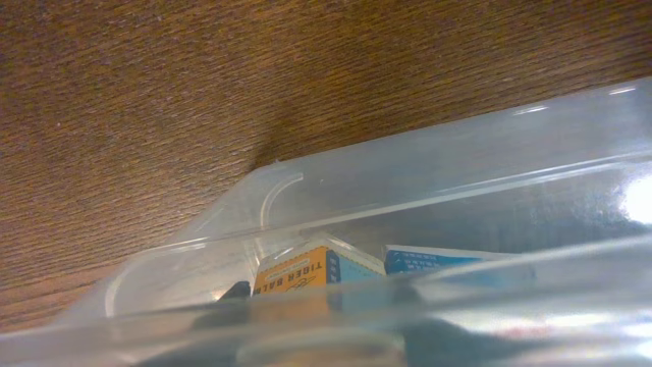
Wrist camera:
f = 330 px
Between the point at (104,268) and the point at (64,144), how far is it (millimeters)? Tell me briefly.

My estimate is 60 mm.

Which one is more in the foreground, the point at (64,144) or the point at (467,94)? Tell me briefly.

The point at (467,94), it seems.

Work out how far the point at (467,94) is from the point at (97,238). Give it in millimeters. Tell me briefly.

Estimated: 167 mm.

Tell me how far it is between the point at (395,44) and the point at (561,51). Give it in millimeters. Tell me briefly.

That's roughly 52 mm.

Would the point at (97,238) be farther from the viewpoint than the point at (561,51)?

Yep.

